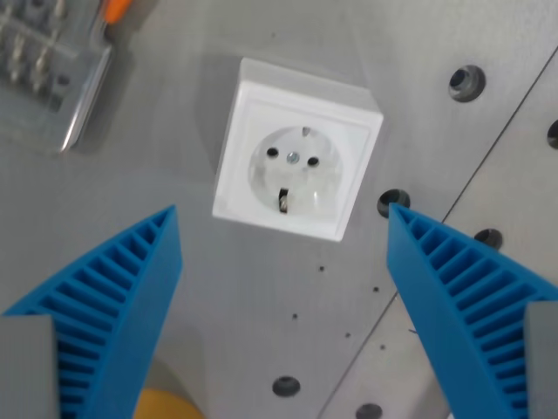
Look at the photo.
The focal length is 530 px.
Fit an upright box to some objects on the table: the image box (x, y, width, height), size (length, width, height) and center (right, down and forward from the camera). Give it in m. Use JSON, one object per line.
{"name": "white power socket", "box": [213, 58, 170, 183], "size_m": [0.062, 0.060, 0.051], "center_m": [0.006, -0.029, 0.244]}

